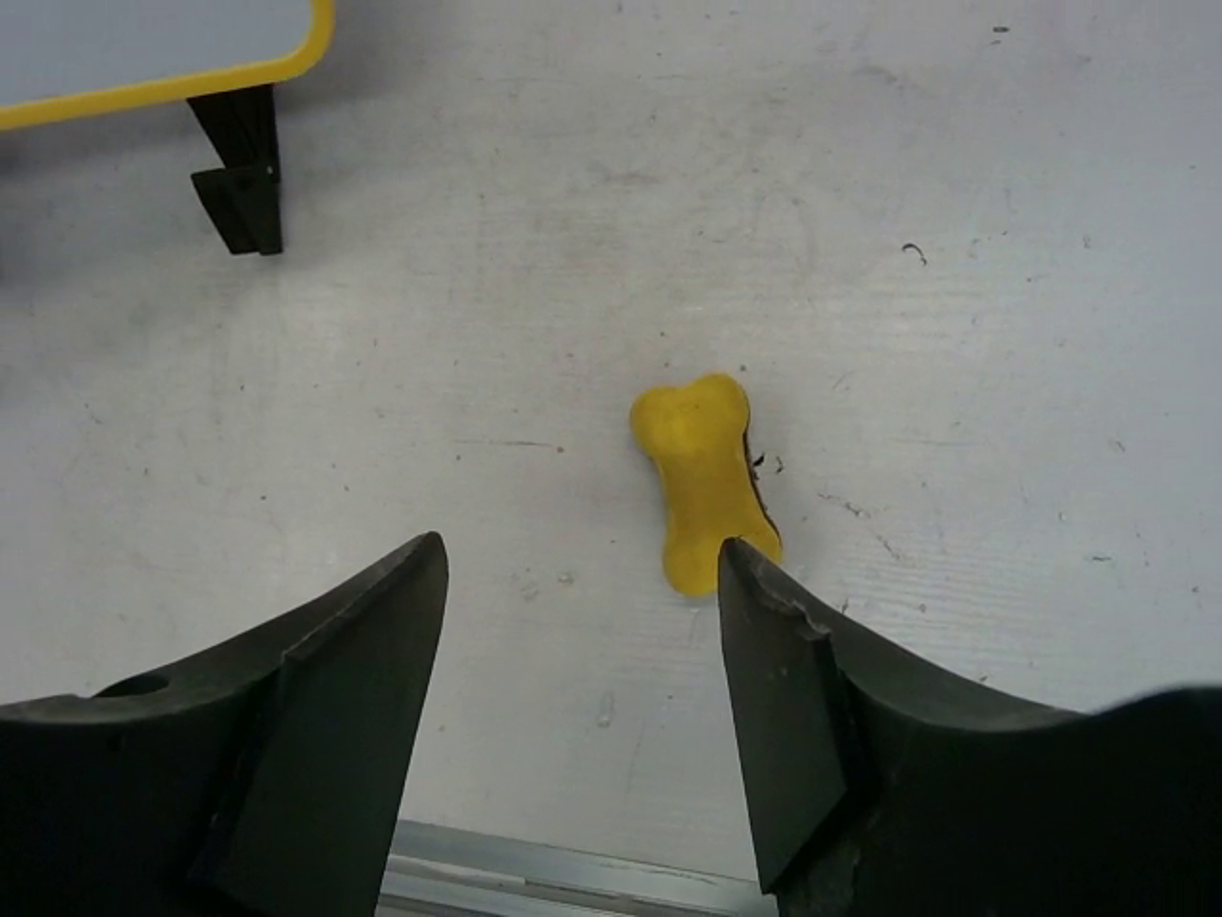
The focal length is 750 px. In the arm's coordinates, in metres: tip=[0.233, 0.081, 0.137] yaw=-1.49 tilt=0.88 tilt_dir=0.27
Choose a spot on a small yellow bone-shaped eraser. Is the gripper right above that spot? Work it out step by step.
Small yellow bone-shaped eraser: at (690, 428)
Where the gripper would land: (666, 508)
Gap right in the picture ~ 0.009 m
Gap up in the picture ~ 0.027 m
Picture right, in the arm's axes = (cos(yaw), sin(yaw)) = (cos(-1.49), sin(-1.49)) = (0.081, -0.997)
Picture up, in the arm's axes = (-sin(yaw), cos(yaw)) = (0.997, 0.081)
Move = gap right * picture right + gap up * picture up = 0.009 * (0.081, -0.997) + 0.027 * (0.997, 0.081) = (0.028, -0.007) m
Goal = tip + move = (0.233, 0.081) + (0.028, -0.007) = (0.261, 0.074) m
Distance to move = sqrt(0.028**2 + (-0.007)**2) = 0.029 m
Lined up (within 0.02 m)? 0.029 >= 0.02, so no
